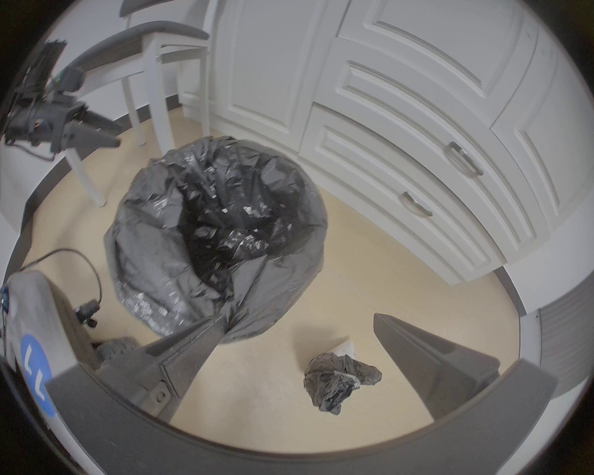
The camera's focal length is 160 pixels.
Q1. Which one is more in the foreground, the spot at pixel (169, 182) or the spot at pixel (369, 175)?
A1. spot at pixel (169, 182)

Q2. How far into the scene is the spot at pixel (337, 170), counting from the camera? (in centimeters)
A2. 47.3

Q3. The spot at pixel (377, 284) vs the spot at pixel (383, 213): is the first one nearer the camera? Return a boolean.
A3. True

